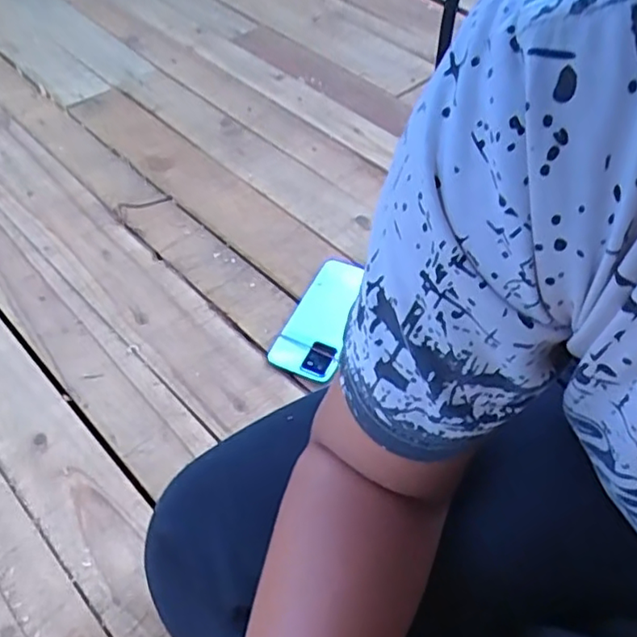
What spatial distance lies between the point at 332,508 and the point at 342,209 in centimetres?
57.2

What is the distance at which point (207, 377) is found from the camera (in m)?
0.693

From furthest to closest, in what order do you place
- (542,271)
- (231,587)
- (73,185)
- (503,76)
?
(73,185) > (231,587) > (542,271) > (503,76)

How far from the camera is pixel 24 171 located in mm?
945

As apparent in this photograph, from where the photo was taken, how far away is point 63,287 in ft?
2.604

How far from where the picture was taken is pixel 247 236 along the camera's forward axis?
842 mm

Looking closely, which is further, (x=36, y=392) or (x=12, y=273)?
(x=12, y=273)

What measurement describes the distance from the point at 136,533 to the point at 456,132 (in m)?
0.487

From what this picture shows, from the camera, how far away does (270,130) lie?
98.3 centimetres

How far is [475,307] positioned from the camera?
25.8 centimetres

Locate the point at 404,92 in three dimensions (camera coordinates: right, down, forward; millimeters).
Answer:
(145, -379, 1083)

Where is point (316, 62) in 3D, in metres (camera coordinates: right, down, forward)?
(-0.003, -0.437, 1.102)

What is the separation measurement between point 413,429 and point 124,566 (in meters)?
0.359

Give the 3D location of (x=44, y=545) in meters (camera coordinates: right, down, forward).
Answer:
(-0.245, 0.202, 0.576)

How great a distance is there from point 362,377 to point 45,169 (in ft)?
2.604

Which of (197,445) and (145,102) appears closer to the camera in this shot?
(197,445)

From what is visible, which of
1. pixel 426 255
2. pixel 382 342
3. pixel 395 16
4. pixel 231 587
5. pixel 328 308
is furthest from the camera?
pixel 395 16

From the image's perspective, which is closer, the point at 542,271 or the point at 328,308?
the point at 542,271

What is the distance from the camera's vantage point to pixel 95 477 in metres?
0.623

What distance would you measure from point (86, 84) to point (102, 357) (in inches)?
25.44

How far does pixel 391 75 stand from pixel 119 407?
746 millimetres

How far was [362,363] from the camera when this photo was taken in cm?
33.2

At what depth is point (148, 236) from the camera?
33.66 inches
